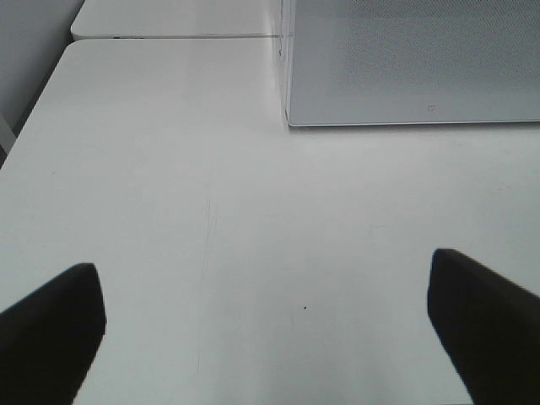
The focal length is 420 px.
Own-frame vertical TCP shift toward the white microwave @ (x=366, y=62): up
the white microwave L/R of the jaws: right
the white microwave ahead of fingertips along the approach axis (inches): 14.8
